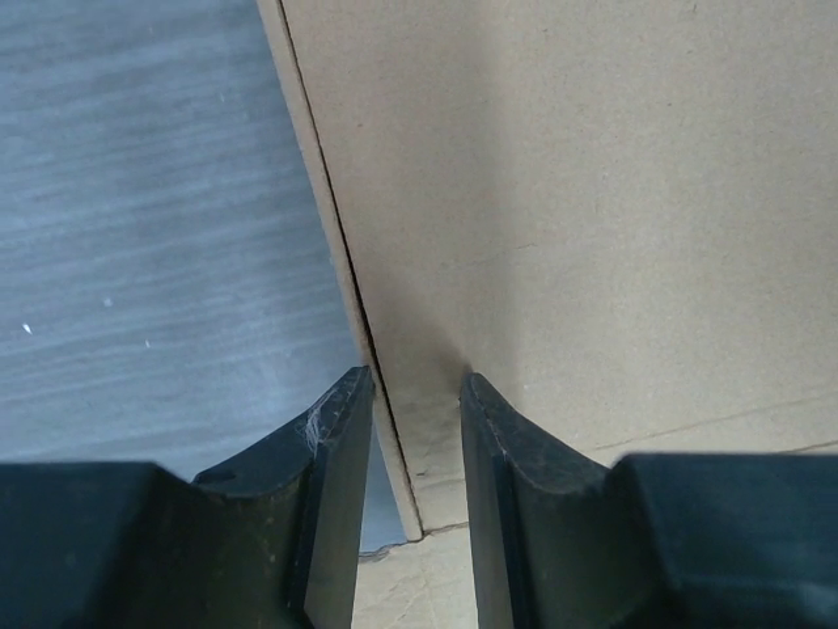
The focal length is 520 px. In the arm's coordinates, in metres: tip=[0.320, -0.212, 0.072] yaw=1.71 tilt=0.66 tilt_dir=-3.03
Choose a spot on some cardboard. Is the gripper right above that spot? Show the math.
Cardboard: at (583, 195)
Spot straight below the gripper: (410, 333)
Gap right in the picture ≈ 0.064 m
Gap up in the picture ≈ 0.053 m
Picture right, in the arm's axes = (cos(yaw), sin(yaw)) = (cos(1.71), sin(1.71)) = (-0.139, 0.990)
Picture up, in the arm's axes = (-sin(yaw), cos(yaw)) = (-0.990, -0.139)
Move = gap right * picture right + gap up * picture up = 0.064 * (-0.139, 0.990) + 0.053 * (-0.990, -0.139) = (-0.061, 0.056) m
Goal = tip + move = (0.320, -0.212) + (-0.061, 0.056) = (0.259, -0.156) m
Length of the move = sqrt((-0.061)^2 + 0.056^2) = 0.083 m
Lined up (within 0.02 m)? 0.083 >= 0.02, so no
